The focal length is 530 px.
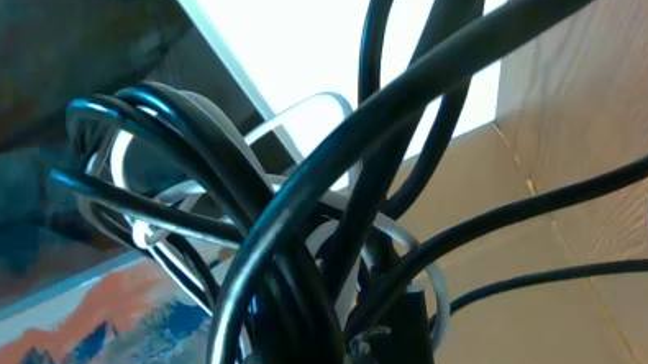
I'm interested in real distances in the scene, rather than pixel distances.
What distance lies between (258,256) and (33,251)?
131.5cm

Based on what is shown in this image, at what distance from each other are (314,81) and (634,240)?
1.505 ft

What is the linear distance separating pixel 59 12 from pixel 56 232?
0.631 metres

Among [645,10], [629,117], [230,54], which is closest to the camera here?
[645,10]

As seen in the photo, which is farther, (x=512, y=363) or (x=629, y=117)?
(x=512, y=363)

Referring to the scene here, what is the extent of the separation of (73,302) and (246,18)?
839mm

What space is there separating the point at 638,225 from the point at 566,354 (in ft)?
1.106

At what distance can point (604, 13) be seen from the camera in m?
0.524

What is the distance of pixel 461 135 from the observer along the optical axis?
41.65 inches

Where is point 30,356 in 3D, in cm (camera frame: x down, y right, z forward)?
(38.3, -64.4, 111.5)

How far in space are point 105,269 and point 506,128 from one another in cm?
87.7

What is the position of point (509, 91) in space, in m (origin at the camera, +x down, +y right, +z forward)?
(-0.148, 0.301, 0.890)

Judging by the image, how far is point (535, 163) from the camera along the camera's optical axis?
3.014 feet

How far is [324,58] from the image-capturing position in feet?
2.347

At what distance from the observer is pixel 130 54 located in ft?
4.343

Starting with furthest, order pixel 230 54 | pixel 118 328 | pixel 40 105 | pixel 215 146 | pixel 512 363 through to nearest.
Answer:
1. pixel 40 105
2. pixel 118 328
3. pixel 512 363
4. pixel 230 54
5. pixel 215 146

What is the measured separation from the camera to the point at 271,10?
60.7 centimetres

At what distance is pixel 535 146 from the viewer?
0.885m

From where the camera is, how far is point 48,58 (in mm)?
1384

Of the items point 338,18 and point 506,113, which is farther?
point 506,113

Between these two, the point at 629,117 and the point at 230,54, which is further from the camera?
the point at 230,54

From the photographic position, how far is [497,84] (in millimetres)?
934

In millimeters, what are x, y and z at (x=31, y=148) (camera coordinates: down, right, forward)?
(-85, -736, 1306)
